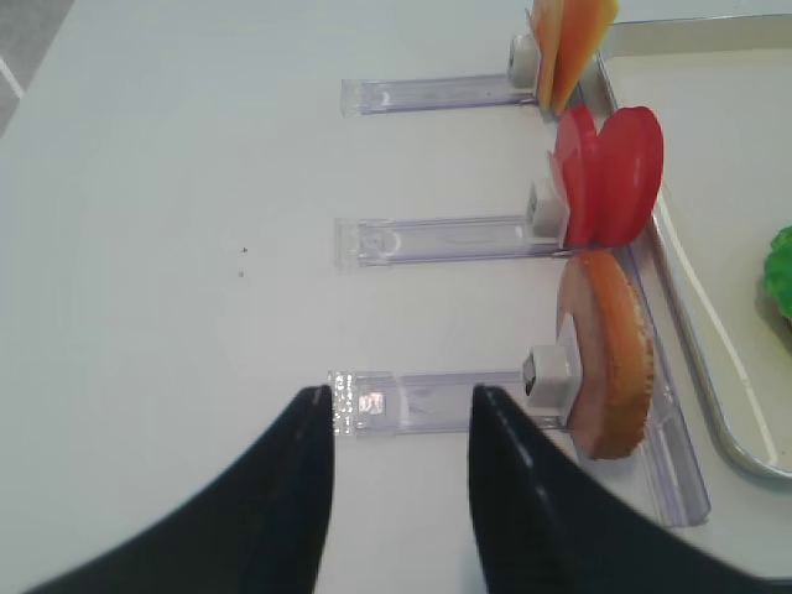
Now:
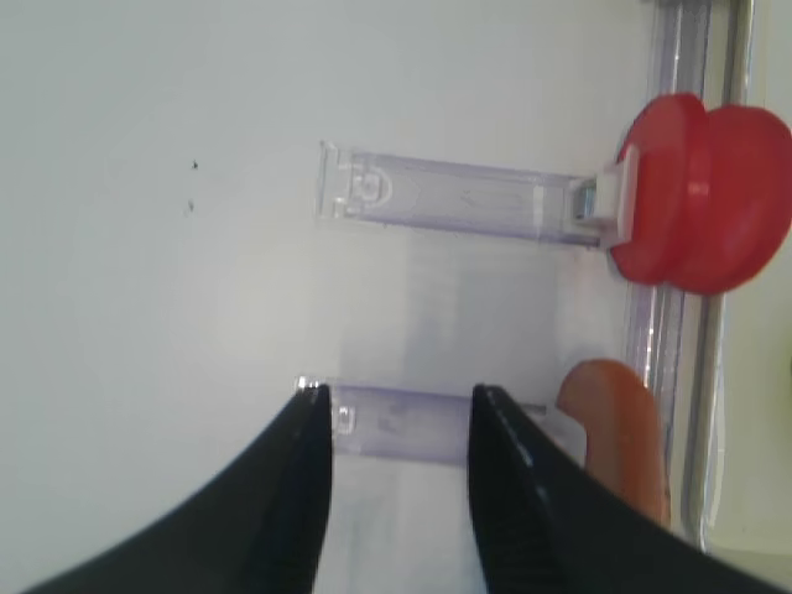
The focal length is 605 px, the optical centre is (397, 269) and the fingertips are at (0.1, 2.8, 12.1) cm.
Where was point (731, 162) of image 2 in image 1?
[619, 138]
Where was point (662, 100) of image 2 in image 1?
[564, 123]
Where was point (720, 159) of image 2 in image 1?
[613, 143]
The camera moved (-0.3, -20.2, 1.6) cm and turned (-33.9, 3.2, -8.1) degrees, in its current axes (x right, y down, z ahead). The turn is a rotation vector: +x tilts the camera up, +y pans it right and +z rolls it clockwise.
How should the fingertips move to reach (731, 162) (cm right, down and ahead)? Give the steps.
Match in image 1: (619, 138)
Lens distortion: small
With the camera's turn undone = (619, 138) rotated by (33.9, -3.2, 8.1) degrees = (709, -296)
Shift in y = -296 − 162 = -458 px
Pixels from centre = -296 − 269 = -565 px
Depth = (focal length × move down − pixels from centre × move ahead) ÷ shift = (605 × (-20.2) − (-565) × 1.6) ÷ (-458) = (-12221 − (-904)) ÷ (-458) = -11317 ÷ (-458) = 24.7 cm
Right of the camera ≈ 13.5 cm
Down from the camera ≈ -4.3 cm
Offset = (right, down, depth) − fingertips = (13.5, -4.3, 24.7) − (0.1, 2.8, 12.1) = (13.4, -7.1, 12.6) cm
Would the fingertips close on that exact spot? no
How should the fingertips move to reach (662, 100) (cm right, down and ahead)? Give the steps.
Match in image 1: (564, 123)
Lens distortion: small
With the camera's turn undone = (564, 123) rotated by (33.9, -3.2, 8.1) degrees = (646, -339)
Shift in y = -339 − 100 = -439 px
Pixels from centre = -339 − 269 = -608 px
Depth = (focal length × move down − pixels from centre × move ahead) ÷ shift = (605 × (-20.2) − (-608) × 1.6) ÷ (-439) = (-12221 − (-972.8)) ÷ (-439) = -11248.2 ÷ (-439) = 25.6 cm
Right of the camera = (x − centre x) × depth ÷ focal length = (662 − 397) × 25.6 ÷ 605 = 11.2 cm
Down from the camera = (y − centre y) × depth ÷ focal length = (100 − 269) × 25.6 ÷ 605 = -7.2 cm
Offset = (right, down, depth) − fingertips = (11.2, -7.2, 25.6) − (0.1, 2.8, 12.1) = (11.1, -10.0, 13.5) cm
Would the fingertips close on that exact spot? no
